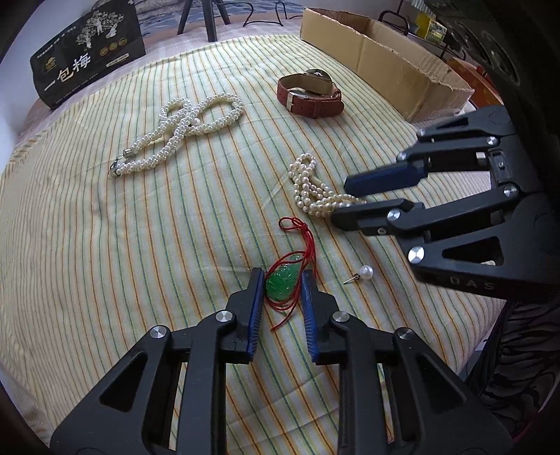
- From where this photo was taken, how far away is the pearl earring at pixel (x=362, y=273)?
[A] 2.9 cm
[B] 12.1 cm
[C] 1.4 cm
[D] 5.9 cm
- B
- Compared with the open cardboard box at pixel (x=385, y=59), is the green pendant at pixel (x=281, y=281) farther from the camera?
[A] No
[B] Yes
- A
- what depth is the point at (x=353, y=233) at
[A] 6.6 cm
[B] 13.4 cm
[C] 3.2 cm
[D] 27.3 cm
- B
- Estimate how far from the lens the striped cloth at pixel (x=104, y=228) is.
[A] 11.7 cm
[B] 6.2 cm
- A
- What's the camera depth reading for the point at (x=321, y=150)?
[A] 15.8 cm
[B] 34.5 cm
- A
